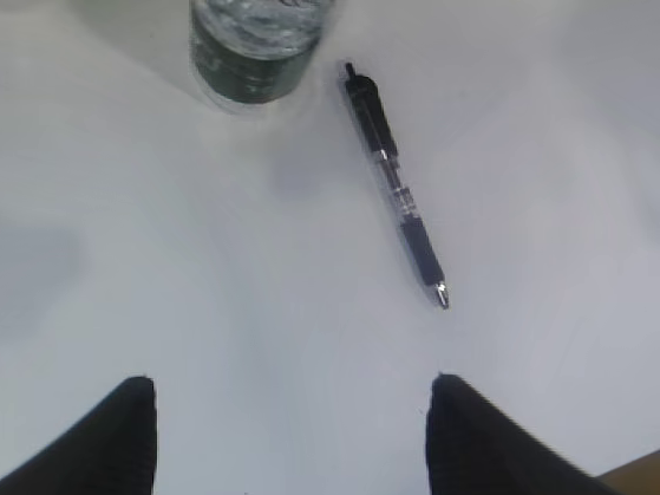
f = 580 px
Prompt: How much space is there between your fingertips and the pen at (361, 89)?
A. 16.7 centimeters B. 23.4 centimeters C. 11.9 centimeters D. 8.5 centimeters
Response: B. 23.4 centimeters

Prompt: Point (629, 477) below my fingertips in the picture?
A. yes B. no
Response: A. yes

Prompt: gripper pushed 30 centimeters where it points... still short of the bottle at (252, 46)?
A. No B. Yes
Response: A. No

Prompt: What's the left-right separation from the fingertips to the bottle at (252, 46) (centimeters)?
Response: 1.5 centimeters to the left

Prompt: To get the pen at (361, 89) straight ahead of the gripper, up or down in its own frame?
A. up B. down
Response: A. up

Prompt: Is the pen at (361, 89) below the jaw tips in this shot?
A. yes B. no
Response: B. no

